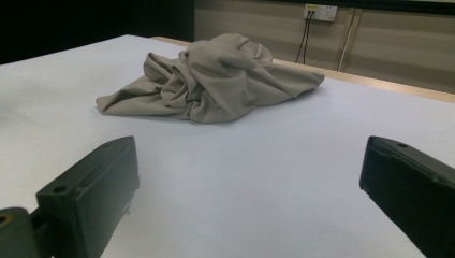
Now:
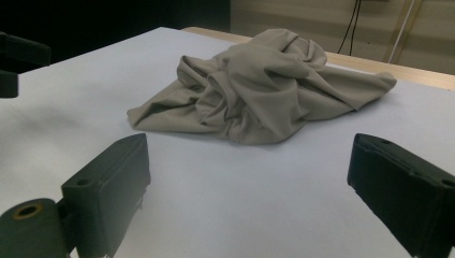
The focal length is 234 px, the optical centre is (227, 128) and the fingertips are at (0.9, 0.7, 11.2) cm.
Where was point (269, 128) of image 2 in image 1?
[223, 108]
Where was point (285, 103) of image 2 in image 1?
[236, 87]
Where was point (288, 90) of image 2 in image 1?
[238, 77]
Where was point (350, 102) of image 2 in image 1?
[289, 91]
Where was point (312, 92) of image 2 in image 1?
[259, 82]
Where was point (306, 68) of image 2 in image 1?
[252, 61]
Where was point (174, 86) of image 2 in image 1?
[141, 80]
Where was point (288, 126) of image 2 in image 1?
[239, 107]
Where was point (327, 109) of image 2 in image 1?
[272, 96]
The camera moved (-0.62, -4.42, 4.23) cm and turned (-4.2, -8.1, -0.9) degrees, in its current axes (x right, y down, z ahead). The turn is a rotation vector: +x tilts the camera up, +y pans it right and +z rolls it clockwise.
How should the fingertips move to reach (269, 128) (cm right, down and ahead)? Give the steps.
Same point in image 1: (223, 108)
Lens distortion: small
Without the rotation = (223, 108) rotated by (4.2, 8.1, 0.9) degrees = (257, 91)
Shift in y = 91 − 128 = -37 px
Pixels from centre = 91 − 128 = -37 px
Depth = (focal length × move down − pixels from centre × move ahead) ÷ shift = (234 × (-4.42) − (-37) × 4.23) ÷ (-37) = (-1034.28 − (-156.51)) ÷ (-37) = -877.77 ÷ (-37) = 23.7 cm
Right of the camera = (x − centre x) × depth ÷ focal length = (269 − 227) × 23.7 ÷ 234 = 4.3 cm
Down from the camera = (y − centre y) × depth ÷ focal length = (128 − 128) × 23.7 ÷ 234 = 0.0 cm
Offset = (right, down, depth) − fingertips = (4.3, 0.0, 23.7) − (0.9, 0.7, 11.2) = (3.4, -0.7, 12.5) cm
Would closing now pinch that exact spot? no
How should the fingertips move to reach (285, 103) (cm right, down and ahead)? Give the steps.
Same point in image 1: (236, 87)
Lens distortion: small
Without the rotation = (236, 87) rotated by (4.2, 8.1, 0.9) degrees = (271, 69)
Shift in y = 69 − 103 = -34 px
Pixels from centre = 69 − 128 = -59 px
Depth = (focal length × move down − pixels from centre × move ahead) ÷ shift = (234 × (-4.42) − (-59) × 4.23) ÷ (-34) = (-1034.28 − (-249.57)) ÷ (-34) = -784.71 ÷ (-34) = 23.1 cm
Right of the camera = (x − centre x) × depth ÷ focal length = (285 − 227) × 23.1 ÷ 234 = 5.7 cm
Down from the camera = (y − centre y) × depth ÷ focal length = (103 − 128) × 23.1 ÷ 234 = -2.5 cm
Offset = (right, down, depth) − fingertips = (5.7, -2.5, 23.1) − (0.9, 0.7, 11.2) = (4.8, -3.2, 11.9) cm
Would closing now pinch that exact spot? no
